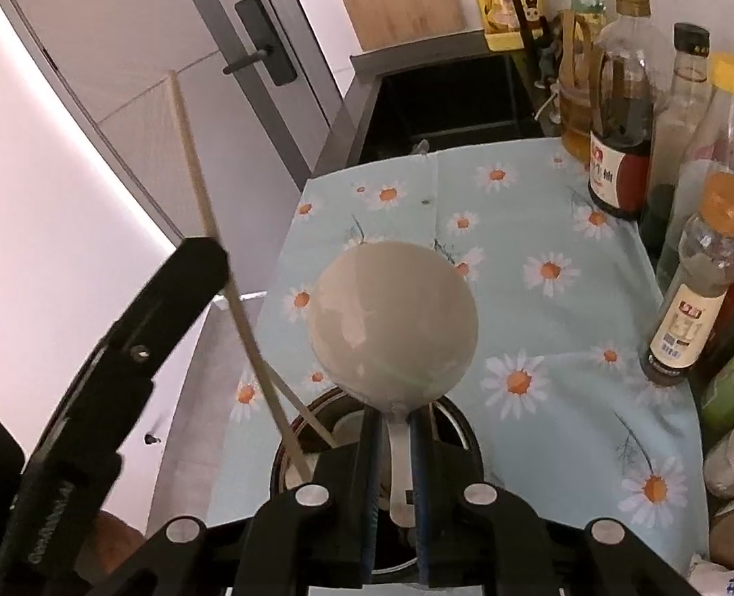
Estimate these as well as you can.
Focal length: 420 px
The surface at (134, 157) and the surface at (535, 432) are 152.4 centimetres apart.
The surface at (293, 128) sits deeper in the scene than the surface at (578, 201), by 71.9 centimetres.
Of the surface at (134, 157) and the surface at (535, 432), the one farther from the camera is the surface at (134, 157).
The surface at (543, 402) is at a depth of 33.0 centimetres.
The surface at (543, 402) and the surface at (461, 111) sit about 82.4 centimetres from each other.
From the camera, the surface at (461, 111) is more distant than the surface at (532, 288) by 53.1 centimetres.
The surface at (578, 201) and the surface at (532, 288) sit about 15.0 centimetres from each other.
